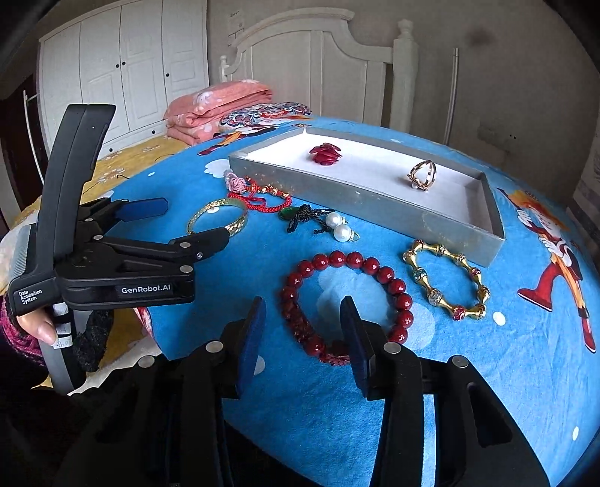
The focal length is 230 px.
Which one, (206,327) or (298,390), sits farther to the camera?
(206,327)

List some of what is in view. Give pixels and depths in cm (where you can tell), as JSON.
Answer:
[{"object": "grey tray", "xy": [338, 187], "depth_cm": 19.4}, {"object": "red cord bracelet", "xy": [268, 199]}, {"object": "gold ring", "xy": [422, 176]}, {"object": "white wardrobe", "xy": [123, 75]}, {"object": "red flower clip", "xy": [324, 154], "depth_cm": 27.9}, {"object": "red bead bracelet", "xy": [370, 266]}]

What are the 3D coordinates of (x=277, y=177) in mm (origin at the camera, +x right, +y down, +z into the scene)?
(-24, -71, 225)

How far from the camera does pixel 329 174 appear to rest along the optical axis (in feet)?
0.890

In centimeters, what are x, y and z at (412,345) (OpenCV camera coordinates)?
(6.3, 5.6, 11.3)

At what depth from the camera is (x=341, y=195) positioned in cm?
19.7

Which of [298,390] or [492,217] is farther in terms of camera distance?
[492,217]

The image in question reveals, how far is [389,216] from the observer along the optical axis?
183 millimetres

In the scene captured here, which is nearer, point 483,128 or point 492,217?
point 492,217

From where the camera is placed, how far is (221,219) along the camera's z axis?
8.26 inches

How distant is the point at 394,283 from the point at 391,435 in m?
0.110

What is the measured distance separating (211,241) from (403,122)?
33.32 inches

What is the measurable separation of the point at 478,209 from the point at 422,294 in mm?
160

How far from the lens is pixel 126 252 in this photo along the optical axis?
10.9 cm

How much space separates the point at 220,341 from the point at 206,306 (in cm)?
6.4

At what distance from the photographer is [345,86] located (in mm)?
814

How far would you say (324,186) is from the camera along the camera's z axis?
201 mm

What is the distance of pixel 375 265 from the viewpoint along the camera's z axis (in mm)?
152
